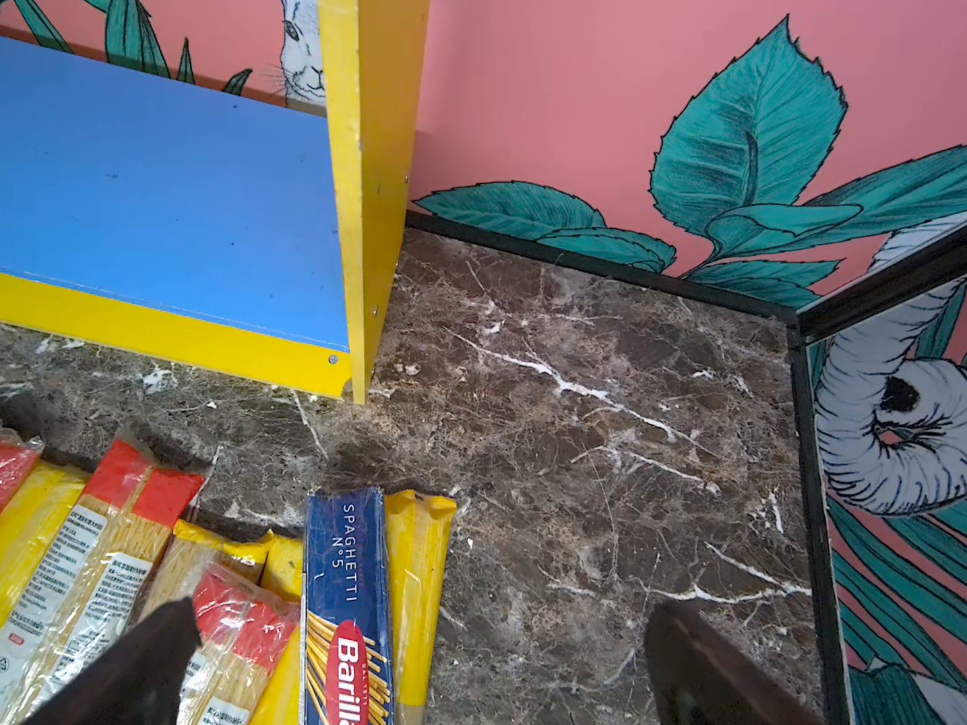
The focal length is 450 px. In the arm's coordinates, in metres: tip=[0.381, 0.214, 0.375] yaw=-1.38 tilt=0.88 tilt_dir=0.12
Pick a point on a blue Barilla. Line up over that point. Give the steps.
Blue Barilla: at (348, 614)
Going straight down, the gripper lands at: (386, 587)
Error right in the image ≈ -0.029 m
Error up in the image ≈ -0.018 m
Image right, in the arm's axes = (cos(yaw), sin(yaw)) = (cos(-1.38), sin(-1.38)) = (0.190, -0.982)
Image up, in the arm's axes = (-sin(yaw), cos(yaw)) = (0.982, 0.190)
Move = error right × image right + error up × image up = -0.029 × (0.190, -0.982) + (-0.018) × (0.982, 0.190) = (-0.023, 0.025) m
Goal = tip + move = (0.381, 0.214) + (-0.023, 0.025) = (0.358, 0.239) m
Length of the move = √((-0.023)² + 0.025²) = 0.034 m
Lined up to begin with (within 0.02 m)? 0.034 ≥ 0.02, so no
